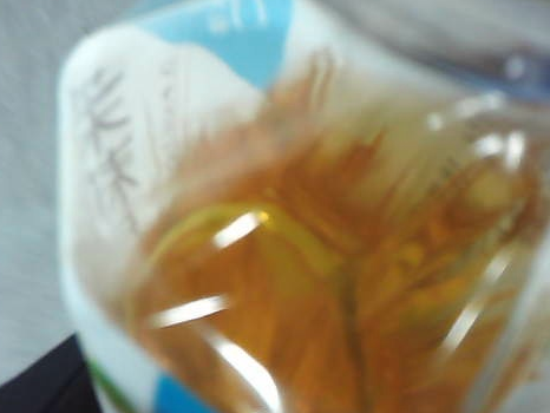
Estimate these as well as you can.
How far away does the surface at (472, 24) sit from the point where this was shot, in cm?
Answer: It's 18.1 cm away.
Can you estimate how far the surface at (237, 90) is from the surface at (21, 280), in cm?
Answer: Somewhere around 35.9 cm.
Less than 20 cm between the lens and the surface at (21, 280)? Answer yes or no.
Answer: No.
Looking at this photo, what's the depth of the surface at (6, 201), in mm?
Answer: About 482 mm from the camera.
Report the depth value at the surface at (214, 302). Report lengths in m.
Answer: 0.106 m.
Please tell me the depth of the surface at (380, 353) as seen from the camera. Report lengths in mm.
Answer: The surface at (380, 353) sits about 108 mm away.
